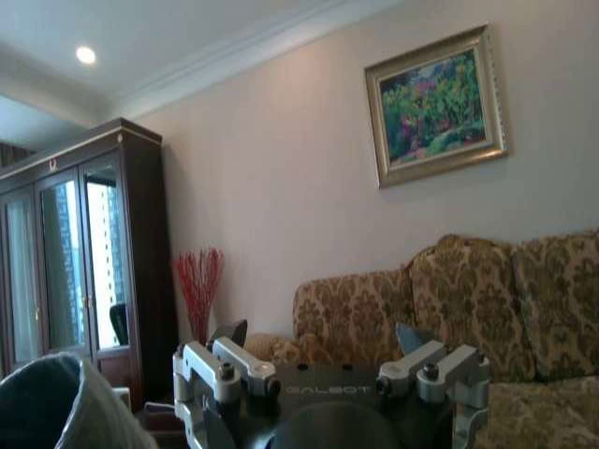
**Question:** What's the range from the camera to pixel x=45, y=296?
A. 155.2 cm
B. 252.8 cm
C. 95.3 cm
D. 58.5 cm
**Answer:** B

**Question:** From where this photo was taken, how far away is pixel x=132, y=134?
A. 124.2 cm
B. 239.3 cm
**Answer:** B

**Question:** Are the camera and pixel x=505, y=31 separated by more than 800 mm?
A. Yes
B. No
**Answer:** A

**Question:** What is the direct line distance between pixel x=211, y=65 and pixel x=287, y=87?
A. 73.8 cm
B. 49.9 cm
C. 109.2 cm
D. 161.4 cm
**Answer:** A

